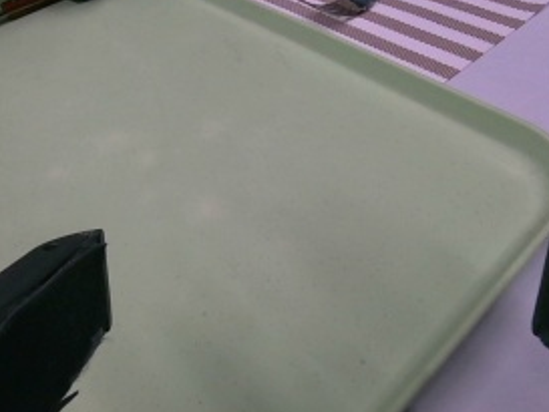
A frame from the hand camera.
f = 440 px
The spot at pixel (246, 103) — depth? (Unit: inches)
8.9 in.
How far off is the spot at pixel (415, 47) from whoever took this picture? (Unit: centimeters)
25.2 cm.
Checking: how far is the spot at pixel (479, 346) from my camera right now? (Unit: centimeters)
14.1 cm.
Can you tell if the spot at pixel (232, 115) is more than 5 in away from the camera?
Yep.
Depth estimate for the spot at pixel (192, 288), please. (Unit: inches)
6.4 in.
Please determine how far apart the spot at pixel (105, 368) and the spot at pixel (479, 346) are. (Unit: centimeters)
12.3 cm.
